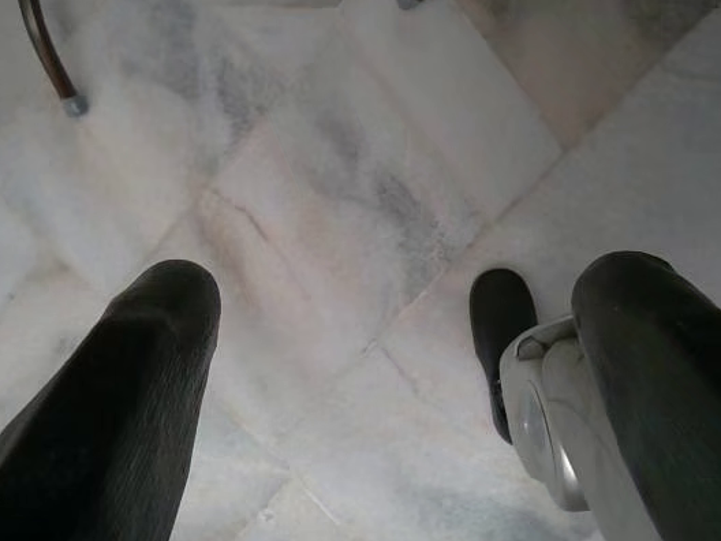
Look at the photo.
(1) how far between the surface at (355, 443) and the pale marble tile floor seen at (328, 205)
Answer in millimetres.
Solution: 271 millimetres
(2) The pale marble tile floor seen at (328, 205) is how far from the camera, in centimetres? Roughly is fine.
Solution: 63 centimetres
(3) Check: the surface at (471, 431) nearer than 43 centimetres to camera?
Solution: Nope
